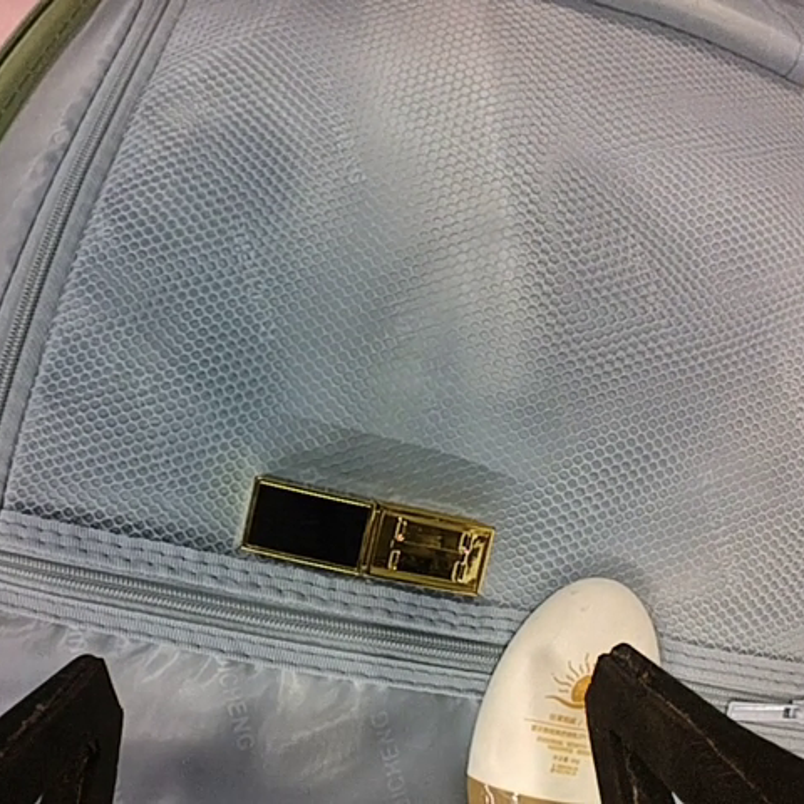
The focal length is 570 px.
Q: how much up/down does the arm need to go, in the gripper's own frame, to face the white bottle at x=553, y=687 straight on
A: 61 millimetres down
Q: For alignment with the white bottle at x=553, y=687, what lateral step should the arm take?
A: 64 millimetres to the right
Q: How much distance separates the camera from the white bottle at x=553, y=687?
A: 156 millimetres
